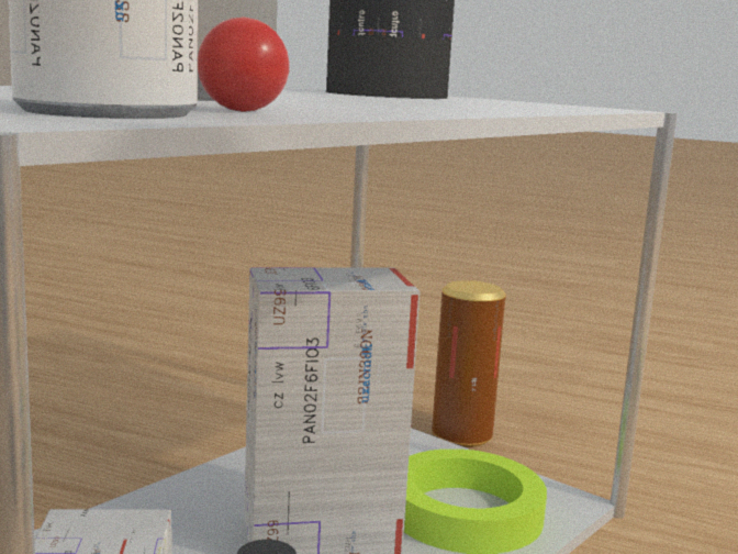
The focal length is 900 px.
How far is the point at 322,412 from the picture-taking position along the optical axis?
536mm

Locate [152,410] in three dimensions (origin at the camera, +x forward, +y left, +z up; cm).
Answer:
(80.1, 19.4, -12.0)

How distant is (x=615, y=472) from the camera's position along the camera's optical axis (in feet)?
2.135

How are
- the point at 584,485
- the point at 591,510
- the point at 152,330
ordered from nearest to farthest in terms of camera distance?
the point at 591,510 → the point at 584,485 → the point at 152,330

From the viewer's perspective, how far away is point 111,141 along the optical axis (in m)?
0.266

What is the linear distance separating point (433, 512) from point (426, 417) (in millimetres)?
244

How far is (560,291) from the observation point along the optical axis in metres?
1.317

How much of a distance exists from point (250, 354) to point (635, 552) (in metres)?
0.293

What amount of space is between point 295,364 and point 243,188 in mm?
1682

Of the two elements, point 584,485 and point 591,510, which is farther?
point 584,485

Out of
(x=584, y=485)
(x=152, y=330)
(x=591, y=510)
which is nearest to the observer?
(x=591, y=510)

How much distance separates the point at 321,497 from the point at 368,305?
0.124m

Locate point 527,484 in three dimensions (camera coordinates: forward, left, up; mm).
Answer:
(627, -110, -144)

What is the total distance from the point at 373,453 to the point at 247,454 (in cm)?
8.8

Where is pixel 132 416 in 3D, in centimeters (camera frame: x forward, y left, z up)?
(78.7, 20.8, -12.2)

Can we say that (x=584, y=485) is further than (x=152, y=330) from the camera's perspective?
No

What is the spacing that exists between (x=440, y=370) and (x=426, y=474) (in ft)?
0.404

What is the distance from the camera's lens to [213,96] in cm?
36.8

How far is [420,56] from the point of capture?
0.606 m

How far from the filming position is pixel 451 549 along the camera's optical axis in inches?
22.82

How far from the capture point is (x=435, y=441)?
748 millimetres

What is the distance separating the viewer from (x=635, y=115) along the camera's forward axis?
55.4cm
